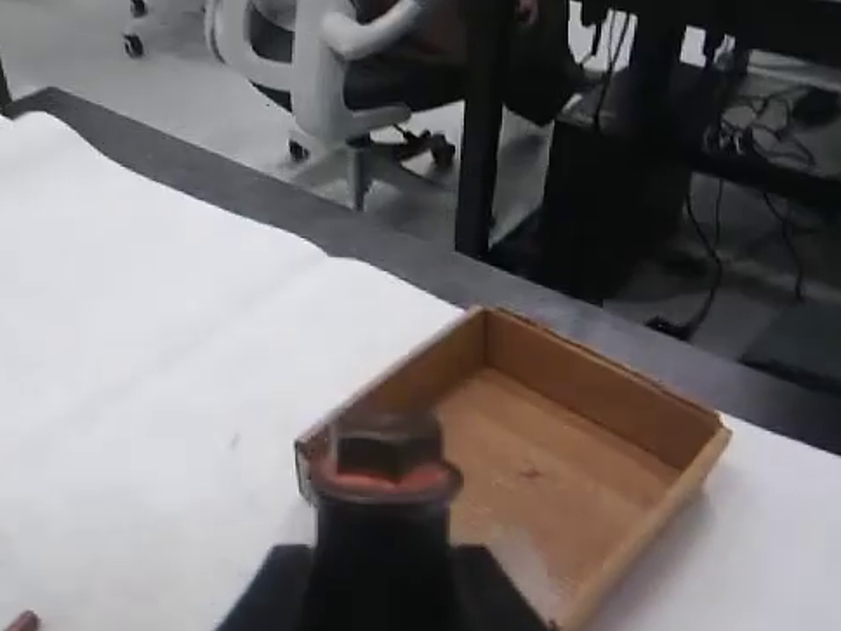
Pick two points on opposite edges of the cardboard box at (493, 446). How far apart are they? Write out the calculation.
Actual span ≈ 15.7 cm
Edges: (373, 383), (656, 532)
Span in the image = sqrt((656 - 373)^2 + (532 - 383)^2) = 320 px
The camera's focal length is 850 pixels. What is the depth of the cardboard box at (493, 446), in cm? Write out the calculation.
Distance from the camera = focal length * actual span / span in the image = 850 * 15.7 / 320 = 41.7 cm
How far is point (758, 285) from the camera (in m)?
1.779
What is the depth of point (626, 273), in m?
1.805
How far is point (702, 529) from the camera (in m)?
0.423
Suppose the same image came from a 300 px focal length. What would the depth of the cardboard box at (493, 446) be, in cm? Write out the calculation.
Distance from the camera = focal length * actual span / span in the image = 300 * 15.7 / 320 = 14.7 cm
